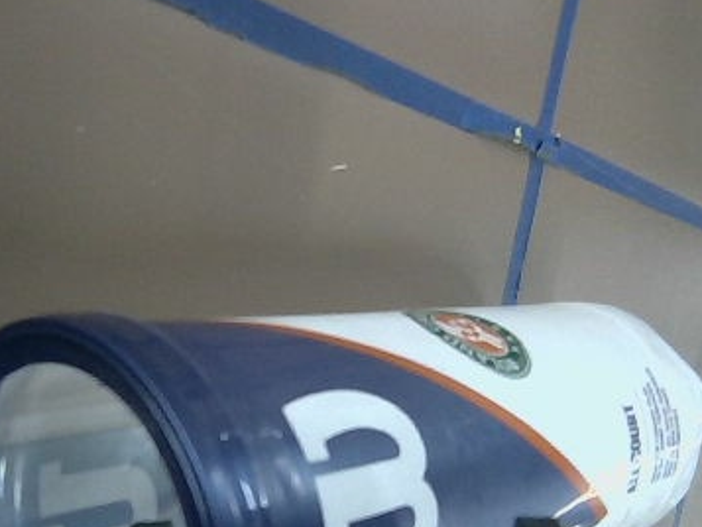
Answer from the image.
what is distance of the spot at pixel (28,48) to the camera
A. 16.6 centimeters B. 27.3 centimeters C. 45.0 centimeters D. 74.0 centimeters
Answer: A
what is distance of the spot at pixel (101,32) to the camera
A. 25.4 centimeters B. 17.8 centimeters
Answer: B
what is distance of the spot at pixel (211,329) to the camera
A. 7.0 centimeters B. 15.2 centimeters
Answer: B
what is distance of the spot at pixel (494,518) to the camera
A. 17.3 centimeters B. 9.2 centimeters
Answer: A
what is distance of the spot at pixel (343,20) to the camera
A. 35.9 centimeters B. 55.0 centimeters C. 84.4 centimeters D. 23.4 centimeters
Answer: D
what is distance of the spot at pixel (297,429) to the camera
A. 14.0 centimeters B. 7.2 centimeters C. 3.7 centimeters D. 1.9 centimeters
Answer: A
